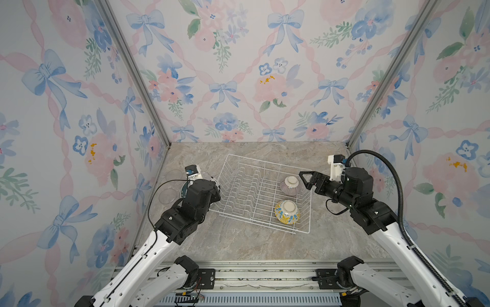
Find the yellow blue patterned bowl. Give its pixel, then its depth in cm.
(287, 211), 85.5 cm
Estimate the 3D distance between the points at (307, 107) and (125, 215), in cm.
104.4
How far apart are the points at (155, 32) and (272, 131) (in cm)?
75.6
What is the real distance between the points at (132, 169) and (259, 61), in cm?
77.4
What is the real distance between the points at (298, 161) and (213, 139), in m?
0.55
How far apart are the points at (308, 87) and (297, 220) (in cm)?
66.3
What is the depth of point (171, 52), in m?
0.84
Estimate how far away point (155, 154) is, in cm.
114.1
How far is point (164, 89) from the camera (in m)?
0.97
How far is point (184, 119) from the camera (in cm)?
112.0
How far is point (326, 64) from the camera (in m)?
0.89
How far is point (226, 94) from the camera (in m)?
1.00
